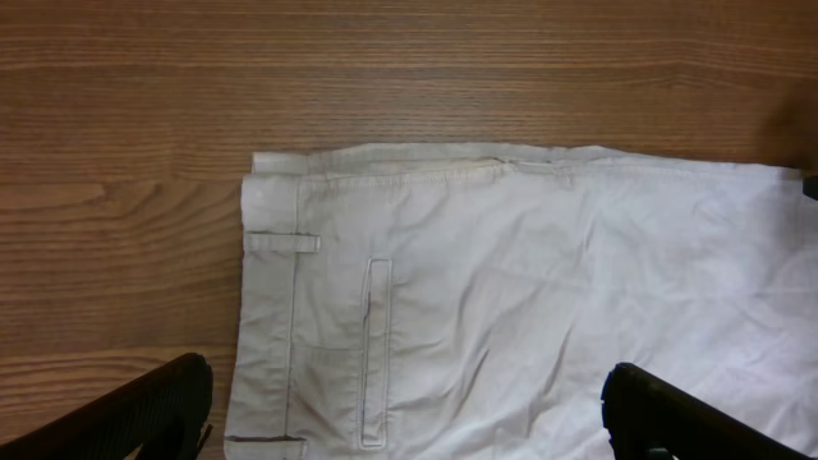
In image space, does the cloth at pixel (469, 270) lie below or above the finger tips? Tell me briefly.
In the shot, the cloth at pixel (469, 270) is above the finger tips.

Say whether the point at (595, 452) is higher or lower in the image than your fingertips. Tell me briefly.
The point at (595, 452) is lower in the image.

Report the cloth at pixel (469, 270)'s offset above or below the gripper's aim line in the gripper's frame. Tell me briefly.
Shift 11cm down.

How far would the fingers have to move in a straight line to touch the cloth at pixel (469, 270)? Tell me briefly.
The cloth is 25cm away.

